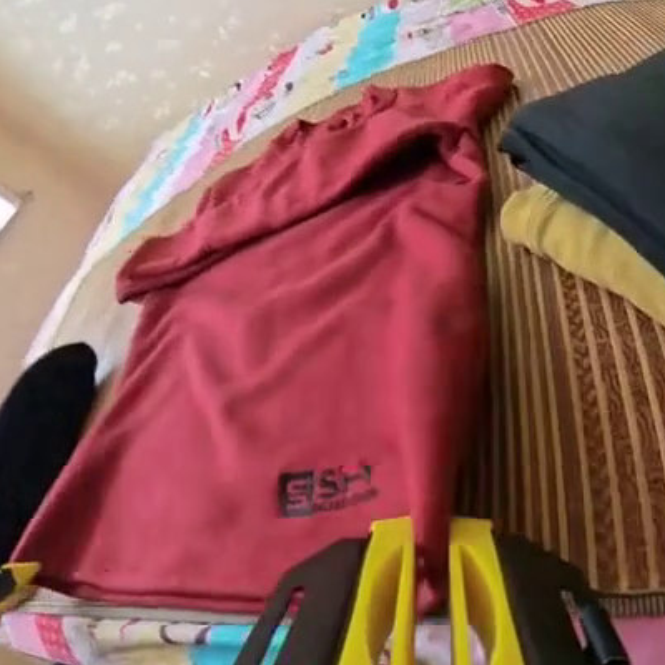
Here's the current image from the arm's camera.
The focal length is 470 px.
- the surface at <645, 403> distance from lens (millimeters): 240
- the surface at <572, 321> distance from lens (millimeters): 310
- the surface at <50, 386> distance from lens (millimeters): 719
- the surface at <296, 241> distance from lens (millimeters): 548
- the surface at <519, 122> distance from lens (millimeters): 333
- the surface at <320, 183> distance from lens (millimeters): 581
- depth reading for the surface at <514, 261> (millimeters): 381
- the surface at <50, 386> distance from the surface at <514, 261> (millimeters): 702
